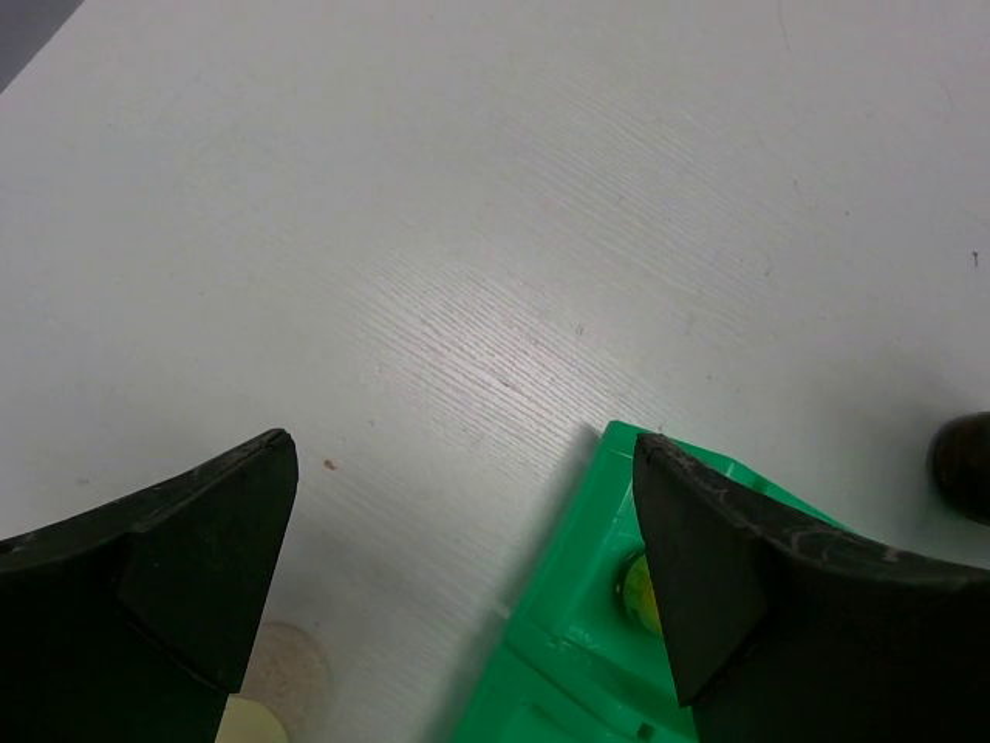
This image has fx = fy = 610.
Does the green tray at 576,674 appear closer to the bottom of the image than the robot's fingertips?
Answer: Yes.
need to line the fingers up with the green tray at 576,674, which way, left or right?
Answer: Going by the photo, right.
